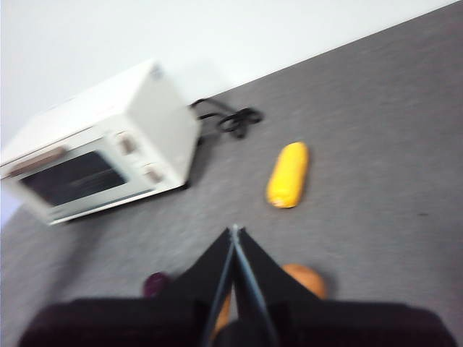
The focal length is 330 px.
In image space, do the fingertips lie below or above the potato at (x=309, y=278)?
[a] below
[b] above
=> [b] above
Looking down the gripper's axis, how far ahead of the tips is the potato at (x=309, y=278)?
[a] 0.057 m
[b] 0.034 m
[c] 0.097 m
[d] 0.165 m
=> [d] 0.165 m
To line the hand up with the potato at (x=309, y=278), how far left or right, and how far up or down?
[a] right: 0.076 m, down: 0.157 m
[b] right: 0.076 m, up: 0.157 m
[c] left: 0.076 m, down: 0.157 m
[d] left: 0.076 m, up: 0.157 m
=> [a] right: 0.076 m, down: 0.157 m
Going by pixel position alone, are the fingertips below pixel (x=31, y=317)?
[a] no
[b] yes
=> [a] no
